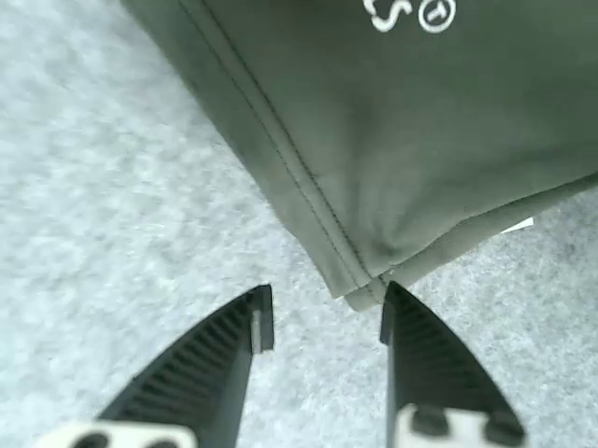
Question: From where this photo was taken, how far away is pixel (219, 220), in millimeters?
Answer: Somewhere near 185mm.

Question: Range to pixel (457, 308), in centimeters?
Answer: 19.9cm, roughly.

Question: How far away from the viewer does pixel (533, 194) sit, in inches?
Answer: I'd say 6.8in.

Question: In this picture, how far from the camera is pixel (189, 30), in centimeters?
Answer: 15.3cm.

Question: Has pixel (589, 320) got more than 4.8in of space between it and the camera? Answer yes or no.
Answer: yes

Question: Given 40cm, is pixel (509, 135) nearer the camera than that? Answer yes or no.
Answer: yes

